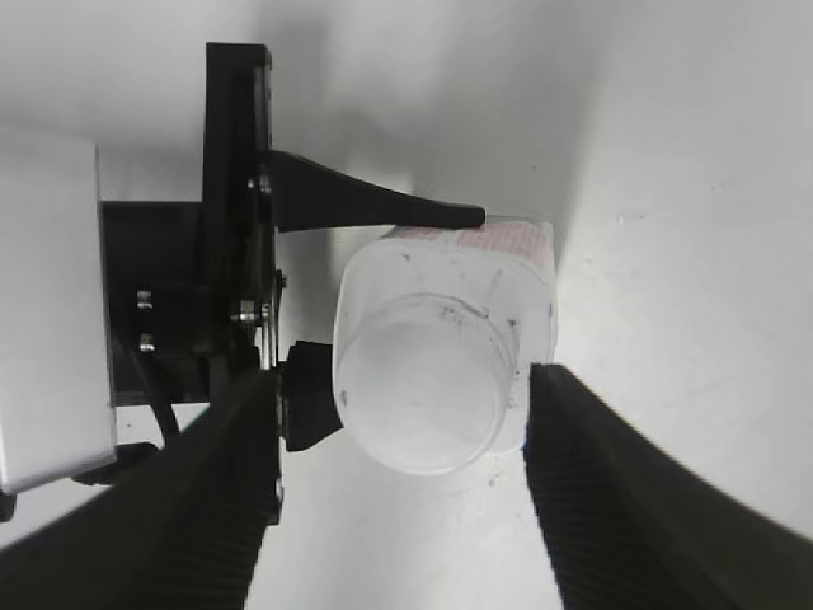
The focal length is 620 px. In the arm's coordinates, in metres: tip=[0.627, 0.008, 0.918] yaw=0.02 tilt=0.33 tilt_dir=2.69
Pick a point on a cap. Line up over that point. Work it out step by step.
Cap: pixel (422, 385)
Spot straight below the gripper: (428, 371)
Error right in the picture: about -0.002 m
Error up in the picture: about -0.003 m
Picture right, in the arm's axes = (cos(yaw), sin(yaw)) = (cos(0.02), sin(0.02)) = (1.000, 0.020)
Picture up, in the arm's axes = (-sin(yaw), cos(yaw)) = (-0.020, 1.000)
Move = error right * picture right + error up * picture up = -0.002 * (1.000, 0.020) + (-0.003) * (-0.020, 1.000) = (-0.002, -0.003) m
Target = tip + move = (0.627, 0.008) + (-0.002, -0.003) = (0.625, 0.005) m
Distance to move = sqrt((-0.002)^2 + (-0.003)^2) = 0.004 m
Lined up already (within 0.02 m)? 0.004 < 0.02, so yes
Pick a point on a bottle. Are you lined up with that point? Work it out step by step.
Bottle: pixel (490, 259)
Spot straight below the gripper: (428, 371)
Error right in the picture: about 0.008 m
Error up in the picture: about 0.019 m
Picture right, in the arm's axes = (cos(yaw), sin(yaw)) = (cos(0.02), sin(0.02)) = (1.000, 0.020)
Picture up, in the arm's axes = (-sin(yaw), cos(yaw)) = (-0.020, 1.000)
Move = error right * picture right + error up * picture up = 0.008 * (1.000, 0.020) + 0.019 * (-0.020, 1.000) = (0.008, 0.019) m
Target = tip + move = (0.627, 0.008) + (0.008, 0.019) = (0.635, 0.027) m
Distance to move = sqrt(0.008^2 + 0.019^2) = 0.021 m
Lined up (within 0.02 m)? 0.021 >= 0.02, so no
